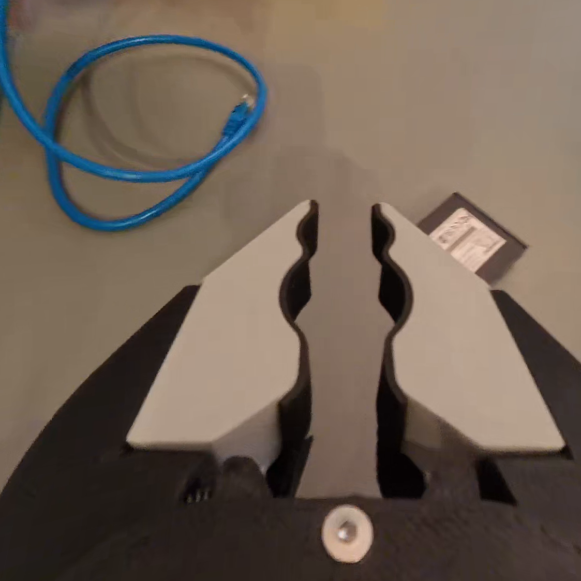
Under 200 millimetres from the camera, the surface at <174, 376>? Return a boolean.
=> true
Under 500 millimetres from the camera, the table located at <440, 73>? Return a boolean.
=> true
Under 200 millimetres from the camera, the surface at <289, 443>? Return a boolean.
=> true
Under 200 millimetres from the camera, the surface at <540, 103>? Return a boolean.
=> false
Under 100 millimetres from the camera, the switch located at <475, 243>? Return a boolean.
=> false
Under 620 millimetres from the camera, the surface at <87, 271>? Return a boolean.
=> true
